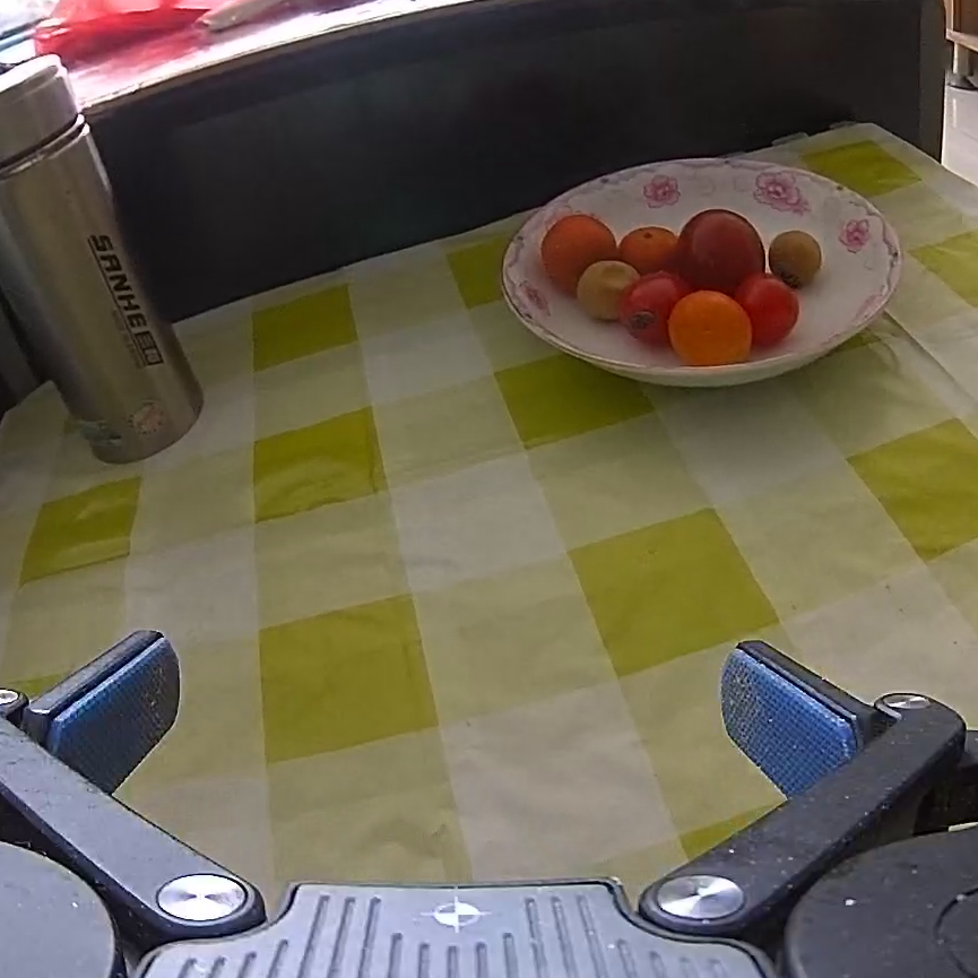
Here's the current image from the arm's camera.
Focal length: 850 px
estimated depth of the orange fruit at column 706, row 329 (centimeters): 31.7
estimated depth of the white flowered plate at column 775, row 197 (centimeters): 39.4
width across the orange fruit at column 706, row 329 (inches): 1.3
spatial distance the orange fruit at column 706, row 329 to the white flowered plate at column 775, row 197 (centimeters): 13.0
